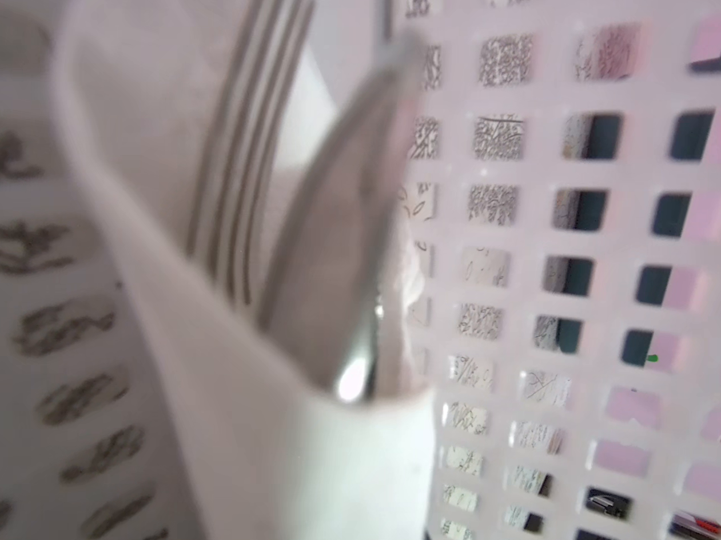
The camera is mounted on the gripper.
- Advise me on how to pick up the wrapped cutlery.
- Grip it gently around the wrapped part so the fork and knife don't slip out.
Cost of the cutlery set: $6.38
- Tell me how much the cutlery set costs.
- The cutlery set costs $6.38.
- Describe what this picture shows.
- A metal fork and knife wrapped in something white sit close to the camera, beside a pale plastic surface full of squarish holes, with patterned and pink areas showing through.
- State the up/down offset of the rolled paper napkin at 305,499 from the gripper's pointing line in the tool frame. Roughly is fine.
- up: 4 cm
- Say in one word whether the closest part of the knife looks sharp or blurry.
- Blurry
